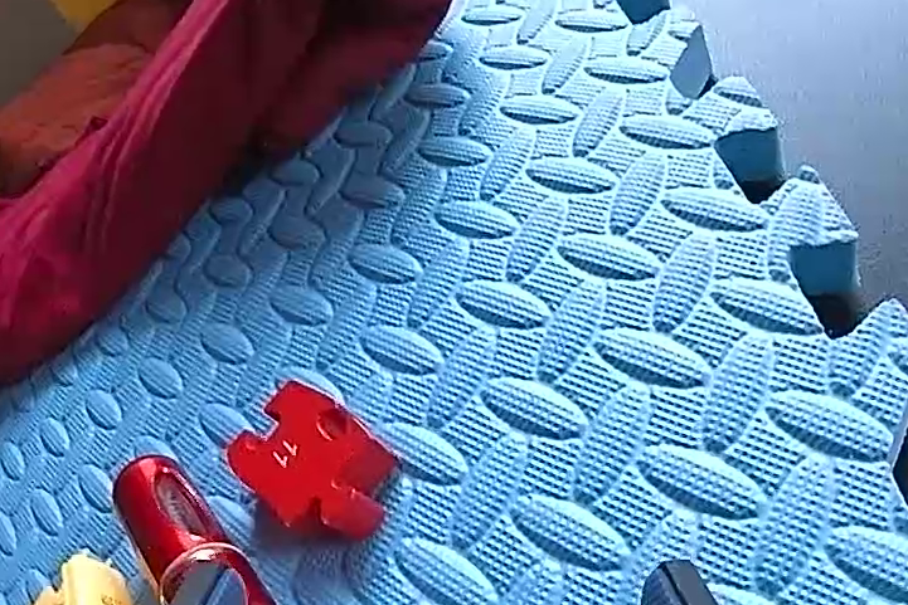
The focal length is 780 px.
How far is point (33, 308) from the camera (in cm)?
30.6
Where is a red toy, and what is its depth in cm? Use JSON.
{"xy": [315, 472], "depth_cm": 19.2}
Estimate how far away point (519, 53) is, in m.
0.266
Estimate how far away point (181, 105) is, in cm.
26.1
